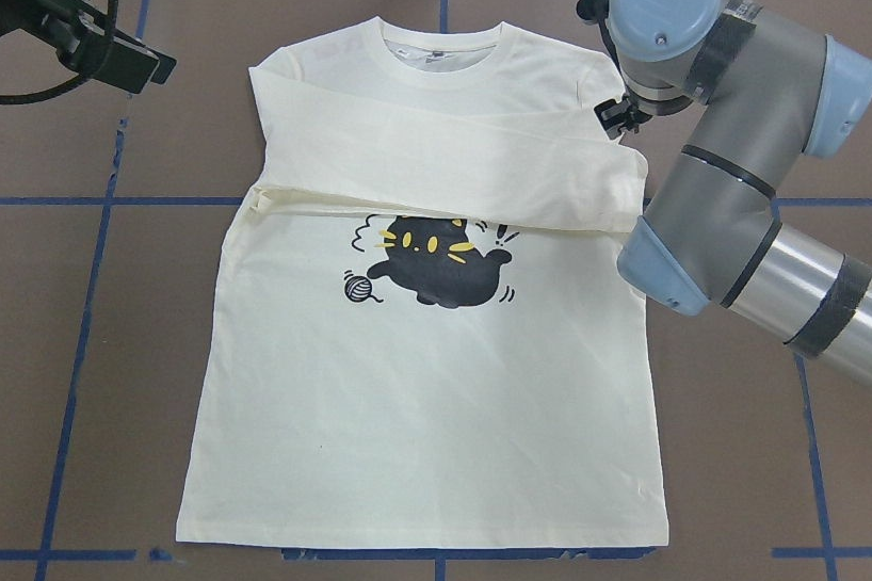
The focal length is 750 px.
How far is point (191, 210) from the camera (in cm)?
89.3
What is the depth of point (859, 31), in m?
0.990
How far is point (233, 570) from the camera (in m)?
0.749
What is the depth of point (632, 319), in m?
0.845
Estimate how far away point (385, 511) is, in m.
0.767
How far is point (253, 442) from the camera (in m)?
0.793
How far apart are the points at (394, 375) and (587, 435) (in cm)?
21.8
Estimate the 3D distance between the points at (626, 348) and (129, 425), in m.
0.546
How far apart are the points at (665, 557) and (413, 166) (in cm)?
52.0
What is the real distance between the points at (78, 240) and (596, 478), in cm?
65.0
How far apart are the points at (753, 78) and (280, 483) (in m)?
0.585
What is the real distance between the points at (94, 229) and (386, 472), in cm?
45.6
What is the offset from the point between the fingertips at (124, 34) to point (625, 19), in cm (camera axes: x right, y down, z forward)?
36.2, -0.3, -2.0
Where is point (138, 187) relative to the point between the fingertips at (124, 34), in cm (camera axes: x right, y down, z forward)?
-14.3, 6.2, 35.3
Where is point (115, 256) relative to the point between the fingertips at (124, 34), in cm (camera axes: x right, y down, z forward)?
-15.6, 14.7, 32.2
